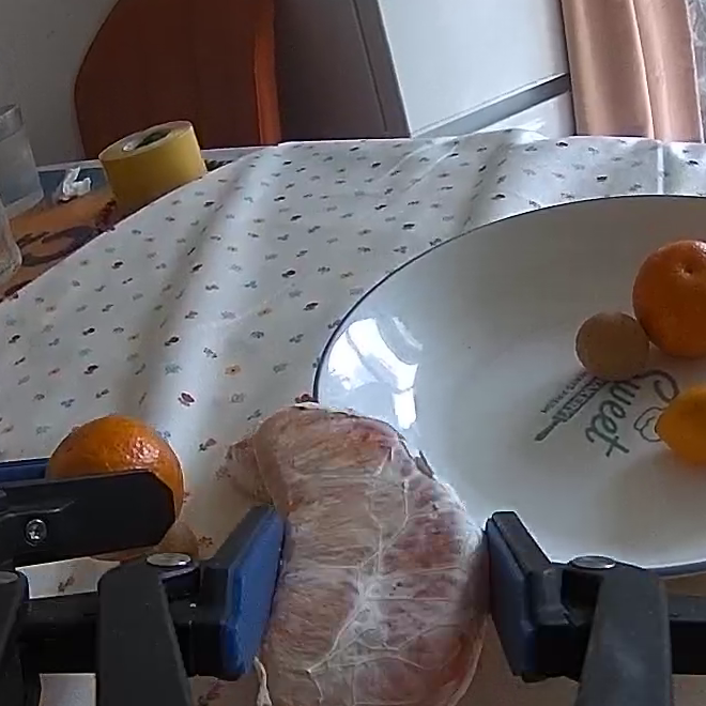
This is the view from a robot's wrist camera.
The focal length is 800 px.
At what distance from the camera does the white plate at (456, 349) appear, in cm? 31.1
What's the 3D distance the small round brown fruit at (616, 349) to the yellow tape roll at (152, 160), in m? 0.426
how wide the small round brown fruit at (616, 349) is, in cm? 2.7
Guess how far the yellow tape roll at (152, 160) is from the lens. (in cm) 58.4
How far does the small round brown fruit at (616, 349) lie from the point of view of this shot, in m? 0.278
